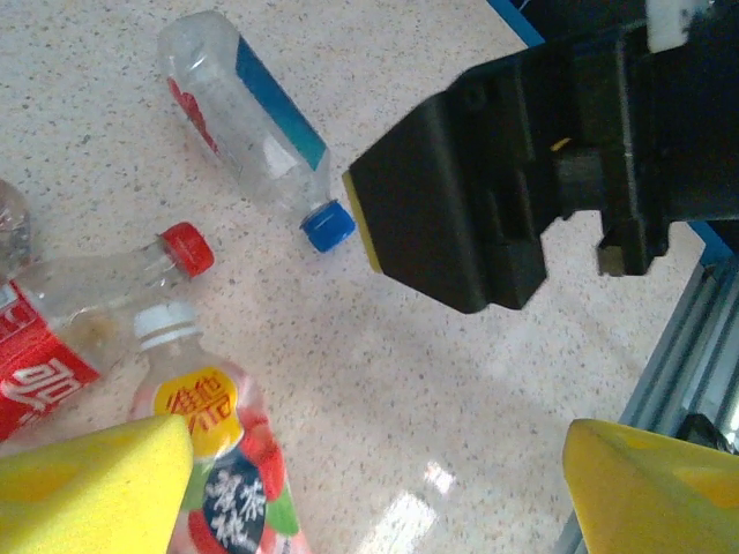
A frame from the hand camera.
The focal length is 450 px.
Compute the depth of point (37, 302) in camera coordinates. I need it in m. Tell me briefly.
Depth: 0.194 metres.
is point (375, 420) nearer to camera compared to the pink white-capped bottle at (214, 450)
no
What's the camera depth reading for the red-capped bottle at (81, 306)? I need it in m. Tell me briefly.
The camera is 0.205 metres from the red-capped bottle at (81, 306).
Does the gap between the lens and point (76, 149) exceed 0.6 metres?
no
Guess how far point (188, 264) is from the lens. I need it in m. Tell me briefly.
I'd say 0.242 metres.
